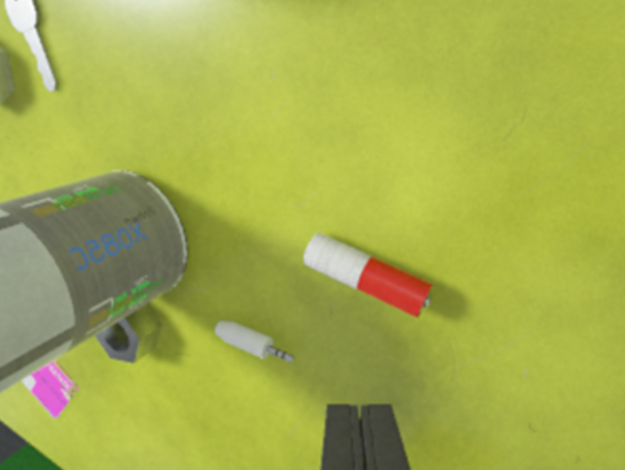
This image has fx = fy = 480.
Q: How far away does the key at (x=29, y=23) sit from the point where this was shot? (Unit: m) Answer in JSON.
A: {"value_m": 0.234}
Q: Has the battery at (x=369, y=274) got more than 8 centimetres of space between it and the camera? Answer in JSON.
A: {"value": true}
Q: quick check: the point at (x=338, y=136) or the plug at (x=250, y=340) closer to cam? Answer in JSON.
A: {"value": "point at (x=338, y=136)"}
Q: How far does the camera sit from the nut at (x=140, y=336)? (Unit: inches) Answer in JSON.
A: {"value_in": 10.1}
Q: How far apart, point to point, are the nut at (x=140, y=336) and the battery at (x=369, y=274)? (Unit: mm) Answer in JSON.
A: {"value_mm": 139}
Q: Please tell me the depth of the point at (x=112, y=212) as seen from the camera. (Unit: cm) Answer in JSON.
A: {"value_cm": 20.4}
